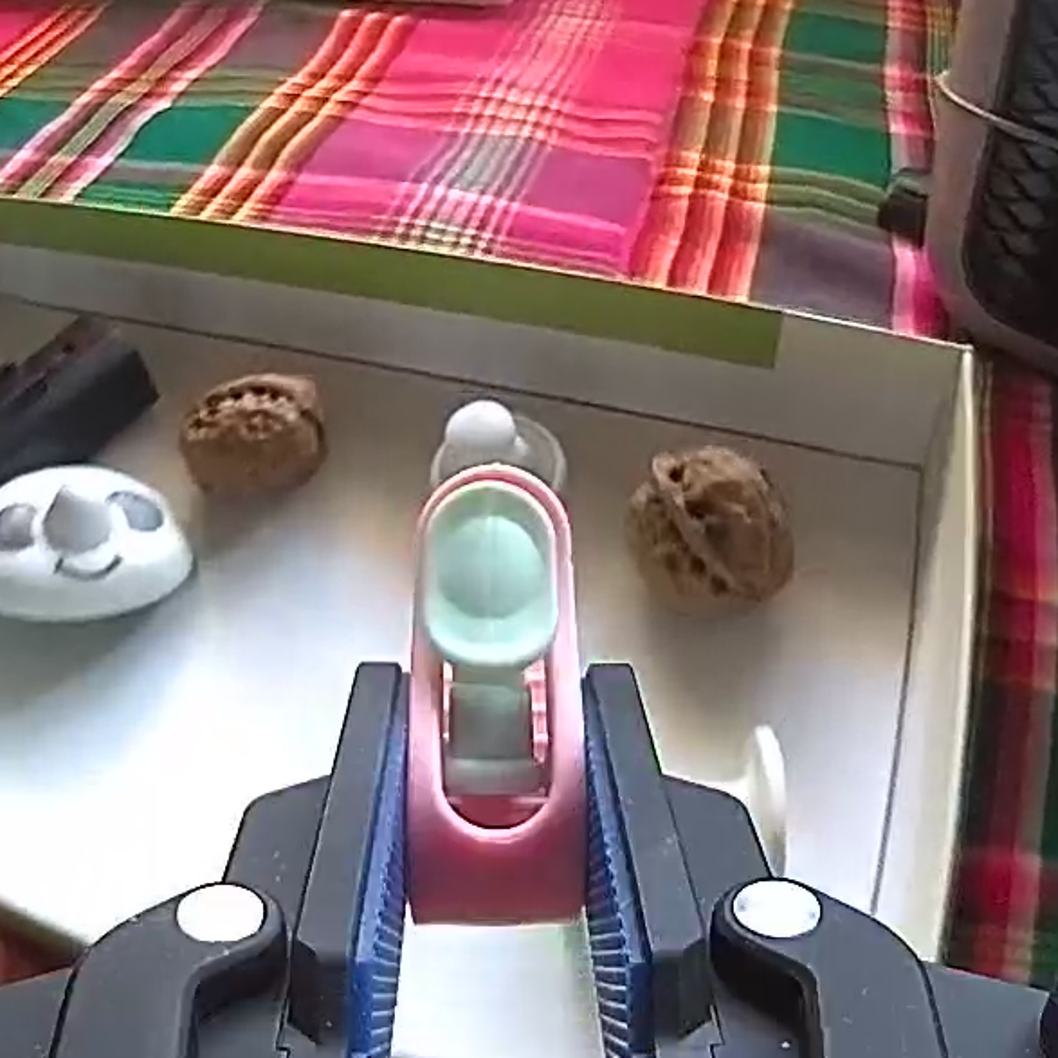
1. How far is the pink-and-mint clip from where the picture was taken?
~11 cm
